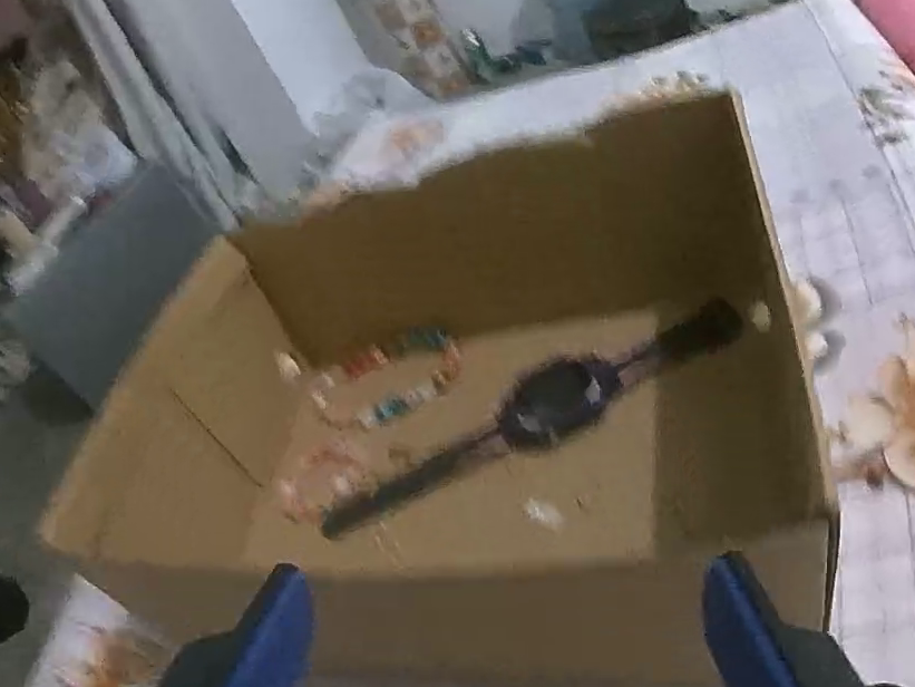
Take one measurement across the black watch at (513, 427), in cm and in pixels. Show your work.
True size ≈ 24.0 cm
Endpoints: (326, 538), (727, 301)
Size in the image = √((727 − 326)² + (538 − 301)²) = 466 px
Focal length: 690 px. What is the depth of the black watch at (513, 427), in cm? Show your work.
Distance from the camera = focal length × true size ÷ size in the image = 690 × 24.0 ÷ 466 = 35.5 cm
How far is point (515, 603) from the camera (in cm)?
17.3
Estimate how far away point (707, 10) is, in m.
1.84
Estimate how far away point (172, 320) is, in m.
0.34
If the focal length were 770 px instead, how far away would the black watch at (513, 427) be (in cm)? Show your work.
Distance from the camera = focal length × true size ÷ size in the image = 770 × 24.0 ÷ 466 = 39.7 cm
